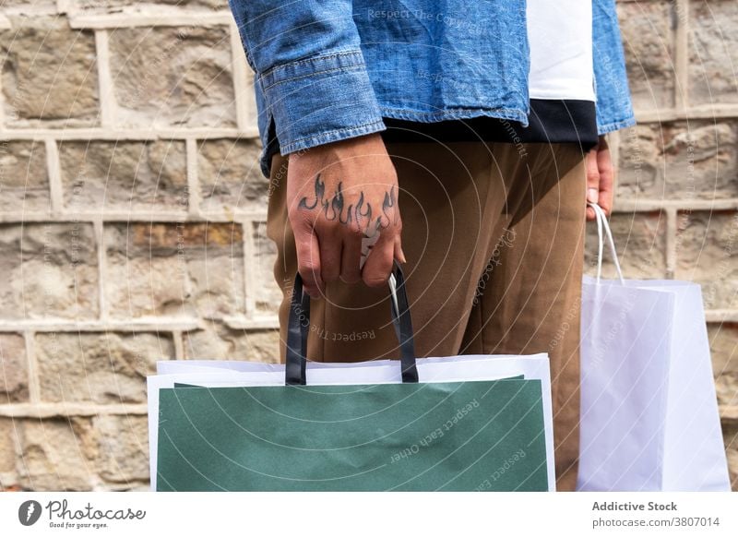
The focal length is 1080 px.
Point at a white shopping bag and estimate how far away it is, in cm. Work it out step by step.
Pixel: (647, 387)
Edges: (597, 207), (663, 489)
Apparent size = sqrt((663 - 597)^2 + (489 - 207)^2) = 290 px
Actual size ≈ 30.5 cm
Distance = focal length * actual size / apparent size = 1080 * 30.5 / 290 = 113.6 cm
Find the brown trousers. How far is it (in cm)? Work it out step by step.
Pixel: (470, 267)
Edges: (267, 233), (580, 280)
Apparent size = sqrt((580 - 267)^2 + (280 - 233)^2) = 317 px
Actual size ≈ 28.9 cm
Distance = focal length * actual size / apparent size = 1080 * 28.9 / 317 = 98.5 cm
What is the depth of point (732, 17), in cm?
148.3
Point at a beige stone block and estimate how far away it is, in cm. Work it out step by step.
Pixel: (175, 269)
Edges: (109, 268), (242, 271)
Apparent size = sqrt((242 - 109)^2 + (271 - 268)^2) = 133 px
Actual size ≈ 19.0 cm
Distance = focal length * actual size / apparent size = 1080 * 19.0 / 133 = 154.3 cm
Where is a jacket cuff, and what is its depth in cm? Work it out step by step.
Pixel: (321, 101)
Edges: (267, 106), (374, 95)
Apparent size = sqrt((374 - 267)^2 + (106 - 95)^2) = 108 px
Actual size ≈ 8.6 cm
Distance = focal length * actual size / apparent size = 1080 * 8.6 / 108 = 86.0 cm
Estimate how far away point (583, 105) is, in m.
0.993
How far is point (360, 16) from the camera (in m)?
0.906
